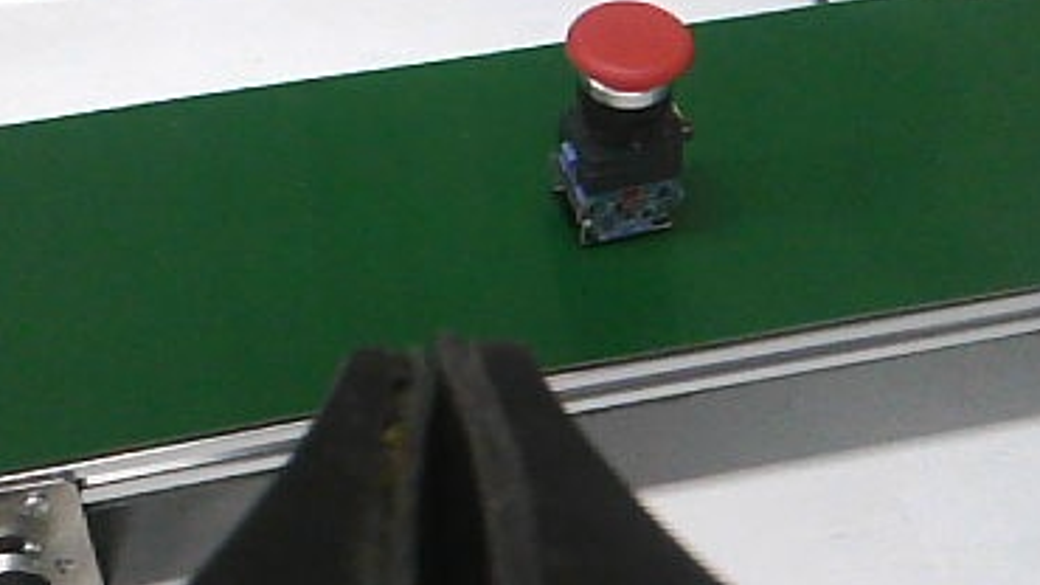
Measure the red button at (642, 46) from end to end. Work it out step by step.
True span ≈ 3.6 cm
Opposite edges: (569, 46), (692, 46)
Span in the image = 692 - 569 = 123 px
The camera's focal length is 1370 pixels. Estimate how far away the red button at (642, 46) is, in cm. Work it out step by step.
Distance = focal length * true span / span in the image = 1370 * 3.6 / 123 = 40.1 cm
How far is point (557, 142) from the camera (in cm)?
48.3
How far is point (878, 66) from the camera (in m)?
0.506
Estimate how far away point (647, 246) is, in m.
0.446
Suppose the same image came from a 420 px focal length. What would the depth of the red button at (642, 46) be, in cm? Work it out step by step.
Distance = focal length * true span / span in the image = 420 * 3.6 / 123 = 12.3 cm
